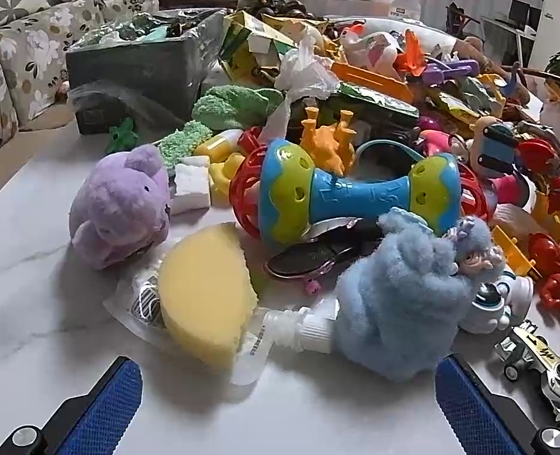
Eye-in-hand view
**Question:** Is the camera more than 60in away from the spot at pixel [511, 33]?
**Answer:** Yes.

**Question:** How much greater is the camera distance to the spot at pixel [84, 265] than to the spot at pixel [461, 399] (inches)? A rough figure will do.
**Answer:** 5in.

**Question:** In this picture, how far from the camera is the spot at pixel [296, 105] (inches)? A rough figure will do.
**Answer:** 12in.

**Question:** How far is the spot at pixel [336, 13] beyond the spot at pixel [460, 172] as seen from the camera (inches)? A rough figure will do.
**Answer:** 19in.

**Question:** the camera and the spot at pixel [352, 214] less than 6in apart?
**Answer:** No.

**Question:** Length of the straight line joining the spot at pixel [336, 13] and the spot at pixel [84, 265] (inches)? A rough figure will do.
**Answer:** 28in.

